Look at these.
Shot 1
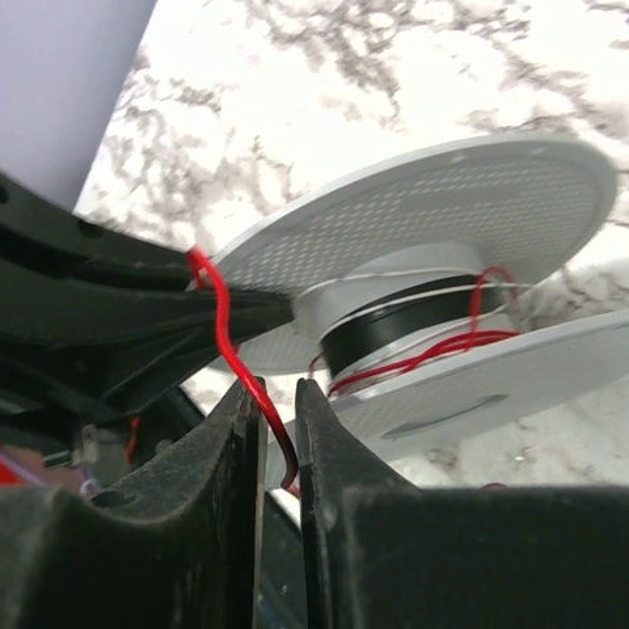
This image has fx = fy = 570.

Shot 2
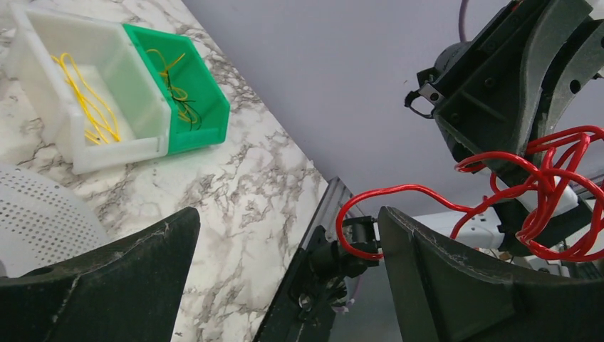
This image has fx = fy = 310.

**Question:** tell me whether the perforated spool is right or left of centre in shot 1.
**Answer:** Right.

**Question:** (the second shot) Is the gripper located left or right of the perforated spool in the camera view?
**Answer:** Right.

